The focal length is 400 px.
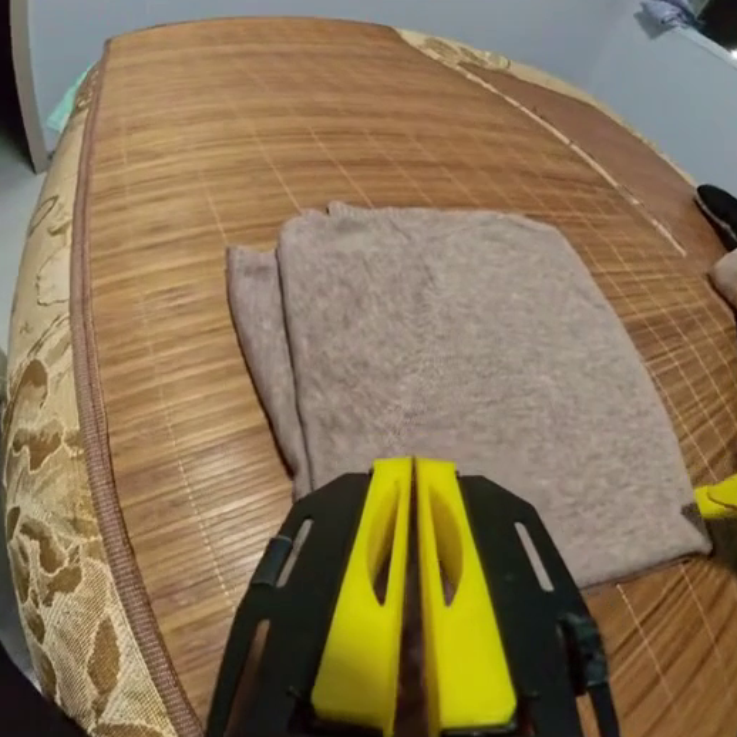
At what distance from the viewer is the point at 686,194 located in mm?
929

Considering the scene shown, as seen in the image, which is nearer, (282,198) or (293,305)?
(293,305)

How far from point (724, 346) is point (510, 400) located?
0.468 m

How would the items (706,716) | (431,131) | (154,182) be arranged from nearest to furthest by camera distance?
(706,716) < (154,182) < (431,131)

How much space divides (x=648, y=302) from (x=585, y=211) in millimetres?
183

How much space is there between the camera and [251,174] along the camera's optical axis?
0.387m

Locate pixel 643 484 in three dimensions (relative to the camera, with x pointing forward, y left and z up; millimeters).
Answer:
(235, -197, -74)

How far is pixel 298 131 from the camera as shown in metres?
0.469

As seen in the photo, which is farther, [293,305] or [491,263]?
[491,263]

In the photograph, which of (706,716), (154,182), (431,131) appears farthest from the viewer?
(431,131)

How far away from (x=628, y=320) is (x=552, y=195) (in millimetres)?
242

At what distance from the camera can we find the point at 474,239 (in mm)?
372

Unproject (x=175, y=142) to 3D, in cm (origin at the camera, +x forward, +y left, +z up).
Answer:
(40.9, 22.0, 26.8)

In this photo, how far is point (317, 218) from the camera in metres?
0.335

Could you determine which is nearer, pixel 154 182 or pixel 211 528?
pixel 211 528

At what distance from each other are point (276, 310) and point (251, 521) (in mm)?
133

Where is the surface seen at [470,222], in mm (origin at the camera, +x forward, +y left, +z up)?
(390, -97, 149)

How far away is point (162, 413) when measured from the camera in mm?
215

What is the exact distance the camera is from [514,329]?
299 millimetres

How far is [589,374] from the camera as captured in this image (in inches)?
11.40

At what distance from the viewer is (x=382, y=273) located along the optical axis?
0.303m

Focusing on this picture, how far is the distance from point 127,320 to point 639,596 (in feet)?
1.305

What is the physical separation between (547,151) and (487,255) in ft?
1.560
